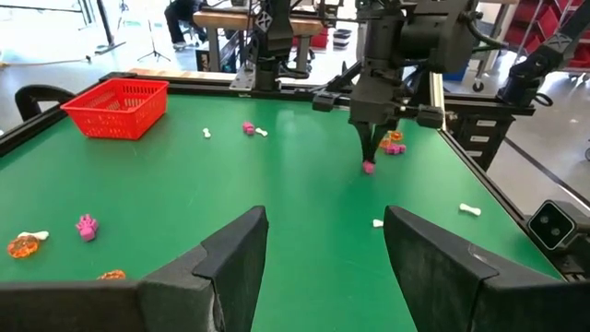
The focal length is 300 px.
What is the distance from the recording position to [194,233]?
1.069 feet

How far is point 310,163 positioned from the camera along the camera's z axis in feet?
1.526

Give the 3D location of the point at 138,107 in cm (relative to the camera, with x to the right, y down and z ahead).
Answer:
(-25.0, -9.7, 46.7)

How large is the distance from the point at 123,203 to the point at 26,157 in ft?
0.652

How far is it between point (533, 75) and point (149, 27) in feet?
13.242

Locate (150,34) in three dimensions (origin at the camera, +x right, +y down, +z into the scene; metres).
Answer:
(-1.786, -1.634, 3.599)

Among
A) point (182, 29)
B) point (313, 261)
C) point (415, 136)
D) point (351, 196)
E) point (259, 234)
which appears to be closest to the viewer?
point (259, 234)

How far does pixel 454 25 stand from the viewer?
1.044 feet

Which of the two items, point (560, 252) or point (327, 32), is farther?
point (327, 32)

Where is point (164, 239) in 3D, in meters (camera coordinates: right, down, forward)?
(-0.141, 0.075, 0.316)

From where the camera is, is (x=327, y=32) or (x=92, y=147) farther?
(x=327, y=32)

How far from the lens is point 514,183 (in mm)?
2005

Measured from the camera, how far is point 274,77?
67.3cm

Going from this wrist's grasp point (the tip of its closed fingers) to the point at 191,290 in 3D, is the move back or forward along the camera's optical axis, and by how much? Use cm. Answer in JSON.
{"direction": "back", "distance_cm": 5.8}

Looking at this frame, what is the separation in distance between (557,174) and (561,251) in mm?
2431

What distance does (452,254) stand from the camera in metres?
0.069

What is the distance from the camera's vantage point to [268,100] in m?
0.680

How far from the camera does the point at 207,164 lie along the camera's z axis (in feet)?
1.459

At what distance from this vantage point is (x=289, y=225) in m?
0.349

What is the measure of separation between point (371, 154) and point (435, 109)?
10.9 cm

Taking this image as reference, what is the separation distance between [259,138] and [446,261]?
473 millimetres

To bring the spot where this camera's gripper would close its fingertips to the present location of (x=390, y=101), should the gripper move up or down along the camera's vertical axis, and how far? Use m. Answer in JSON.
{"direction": "up", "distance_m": 0.103}

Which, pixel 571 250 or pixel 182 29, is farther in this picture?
pixel 182 29

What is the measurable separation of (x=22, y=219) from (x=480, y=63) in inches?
164.51

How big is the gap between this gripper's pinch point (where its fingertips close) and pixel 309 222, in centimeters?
25.0

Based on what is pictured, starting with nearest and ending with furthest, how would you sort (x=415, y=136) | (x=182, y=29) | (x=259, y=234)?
1. (x=259, y=234)
2. (x=415, y=136)
3. (x=182, y=29)

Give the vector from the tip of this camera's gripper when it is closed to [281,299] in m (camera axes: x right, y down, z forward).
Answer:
(-0.024, 0.097, 0.156)
